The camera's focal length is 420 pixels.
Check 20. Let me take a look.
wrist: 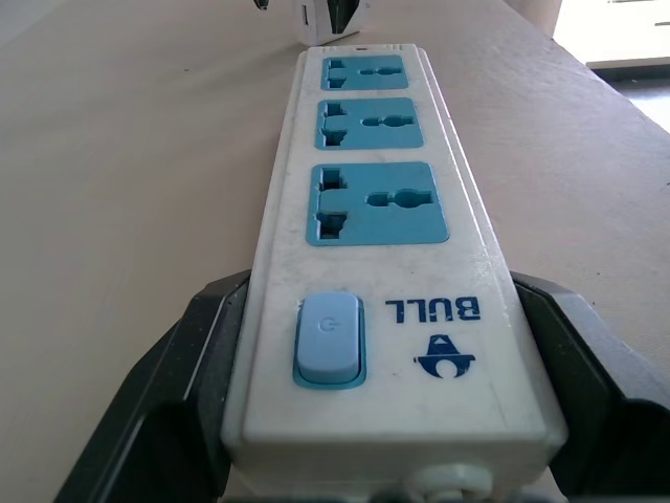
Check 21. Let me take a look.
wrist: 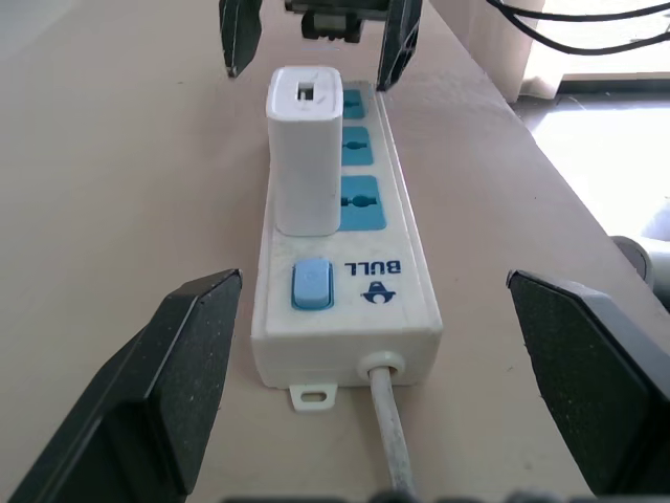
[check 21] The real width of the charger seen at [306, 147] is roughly 2 cm.
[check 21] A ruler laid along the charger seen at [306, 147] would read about 6 cm.
